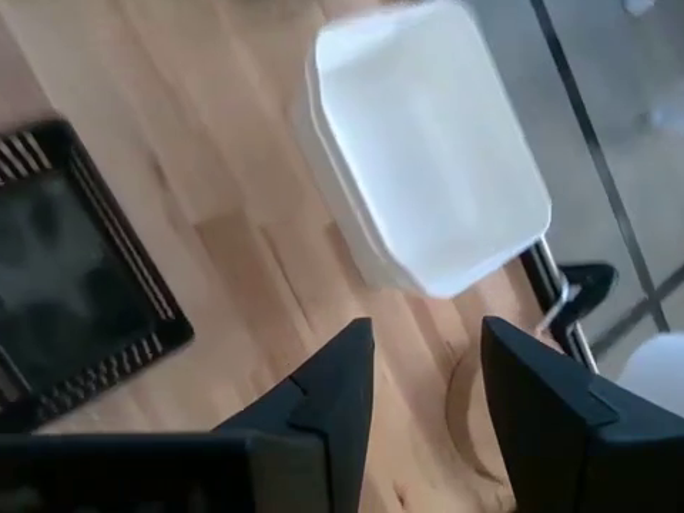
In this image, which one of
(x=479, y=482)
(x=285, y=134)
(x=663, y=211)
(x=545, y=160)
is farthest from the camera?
(x=663, y=211)

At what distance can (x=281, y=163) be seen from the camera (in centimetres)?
38.8

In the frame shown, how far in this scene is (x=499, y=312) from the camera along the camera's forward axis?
461 millimetres

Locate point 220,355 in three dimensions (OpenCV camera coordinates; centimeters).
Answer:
(-9.0, 7.4, 35.7)

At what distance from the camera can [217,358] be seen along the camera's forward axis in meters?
0.356

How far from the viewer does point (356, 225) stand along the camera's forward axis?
0.359 meters

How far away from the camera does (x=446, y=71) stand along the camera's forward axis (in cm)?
37.5

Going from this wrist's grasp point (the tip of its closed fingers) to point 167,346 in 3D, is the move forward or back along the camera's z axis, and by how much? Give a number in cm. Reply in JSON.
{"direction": "forward", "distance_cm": 18.7}

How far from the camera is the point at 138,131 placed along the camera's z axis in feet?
1.144

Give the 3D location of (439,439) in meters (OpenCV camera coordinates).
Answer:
(0.091, 0.170, 0.423)

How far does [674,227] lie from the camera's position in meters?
2.074

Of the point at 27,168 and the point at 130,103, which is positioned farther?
the point at 130,103

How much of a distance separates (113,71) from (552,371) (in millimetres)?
366

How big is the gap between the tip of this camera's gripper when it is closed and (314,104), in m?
0.250

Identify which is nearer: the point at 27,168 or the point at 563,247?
the point at 27,168

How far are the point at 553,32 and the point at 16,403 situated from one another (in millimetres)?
2107

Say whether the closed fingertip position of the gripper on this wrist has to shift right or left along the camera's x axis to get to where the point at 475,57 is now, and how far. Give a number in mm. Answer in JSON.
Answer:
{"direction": "right", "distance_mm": 81}

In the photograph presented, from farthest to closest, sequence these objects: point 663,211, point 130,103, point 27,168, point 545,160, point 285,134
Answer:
point 663,211 → point 545,160 → point 285,134 → point 130,103 → point 27,168

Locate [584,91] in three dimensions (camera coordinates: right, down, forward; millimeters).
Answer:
(1028, -697, 1871)

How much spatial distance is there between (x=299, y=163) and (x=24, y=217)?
0.629ft

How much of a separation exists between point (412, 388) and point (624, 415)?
37.1cm

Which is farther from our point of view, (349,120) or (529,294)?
(529,294)

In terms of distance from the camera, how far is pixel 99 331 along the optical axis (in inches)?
12.85

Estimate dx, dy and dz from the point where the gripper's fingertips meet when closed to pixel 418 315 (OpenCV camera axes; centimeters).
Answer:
(5.0, 3.5, 31.8)

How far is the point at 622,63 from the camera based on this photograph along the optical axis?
1.980 meters

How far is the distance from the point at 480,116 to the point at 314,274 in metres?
0.189

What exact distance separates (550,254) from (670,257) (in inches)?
81.40
